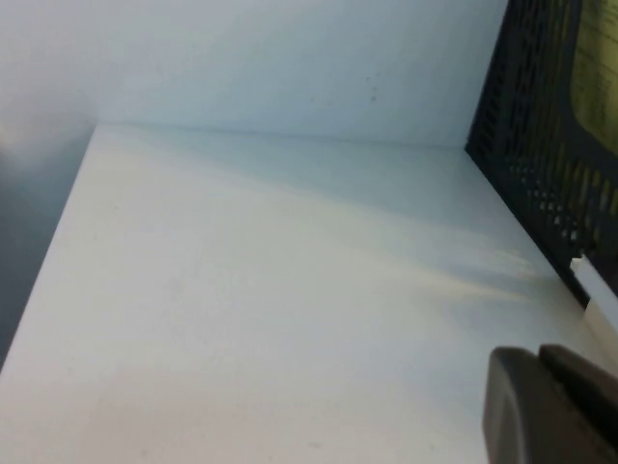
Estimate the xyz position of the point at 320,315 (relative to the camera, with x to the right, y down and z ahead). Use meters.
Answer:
(0.010, 0.050, 0.379)

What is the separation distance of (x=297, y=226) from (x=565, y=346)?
0.21 metres

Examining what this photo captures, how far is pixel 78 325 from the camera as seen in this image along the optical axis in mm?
342

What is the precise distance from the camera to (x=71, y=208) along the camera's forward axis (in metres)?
0.44

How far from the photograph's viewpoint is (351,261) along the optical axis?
17.16 inches

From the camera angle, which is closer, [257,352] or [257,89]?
[257,352]

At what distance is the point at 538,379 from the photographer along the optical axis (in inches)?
3.74

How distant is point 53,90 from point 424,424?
44.2cm

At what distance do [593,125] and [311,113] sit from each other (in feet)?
0.84

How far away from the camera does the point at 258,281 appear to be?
0.40 metres

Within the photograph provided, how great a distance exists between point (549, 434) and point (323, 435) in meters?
0.23

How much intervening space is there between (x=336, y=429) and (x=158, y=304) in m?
0.14

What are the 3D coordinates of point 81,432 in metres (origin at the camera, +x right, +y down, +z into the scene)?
(-0.108, 0.093, 0.283)

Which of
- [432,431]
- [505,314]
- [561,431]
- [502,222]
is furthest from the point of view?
[502,222]

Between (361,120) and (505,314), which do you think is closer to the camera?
(505,314)

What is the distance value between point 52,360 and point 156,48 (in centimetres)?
32.0

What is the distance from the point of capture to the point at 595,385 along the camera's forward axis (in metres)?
0.09

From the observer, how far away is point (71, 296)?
0.36 meters

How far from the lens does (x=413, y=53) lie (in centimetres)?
56.6

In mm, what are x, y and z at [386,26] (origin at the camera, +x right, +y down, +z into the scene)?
(76, -199, 546)

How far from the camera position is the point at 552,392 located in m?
0.09

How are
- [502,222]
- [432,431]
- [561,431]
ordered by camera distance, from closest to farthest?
1. [561,431]
2. [432,431]
3. [502,222]

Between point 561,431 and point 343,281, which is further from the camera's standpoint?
point 343,281
